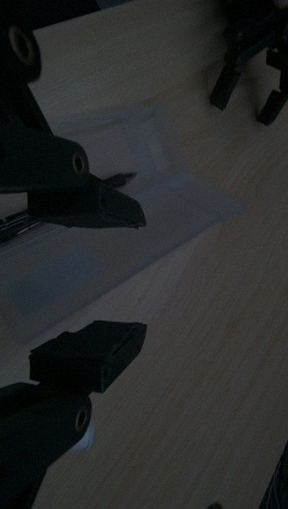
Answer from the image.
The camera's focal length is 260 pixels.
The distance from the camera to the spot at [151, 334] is 26.5 centimetres.
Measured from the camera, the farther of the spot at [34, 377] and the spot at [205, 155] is the spot at [205, 155].
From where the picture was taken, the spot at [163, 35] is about 27.4 centimetres away.
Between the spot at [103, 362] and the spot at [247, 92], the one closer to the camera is the spot at [103, 362].
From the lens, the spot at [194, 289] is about 29.7 centimetres away.
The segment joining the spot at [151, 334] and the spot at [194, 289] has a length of 7.2 centimetres.
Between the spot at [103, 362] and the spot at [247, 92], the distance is 41.0 centimetres.
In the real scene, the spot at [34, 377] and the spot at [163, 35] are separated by 33.8 centimetres, point to point.
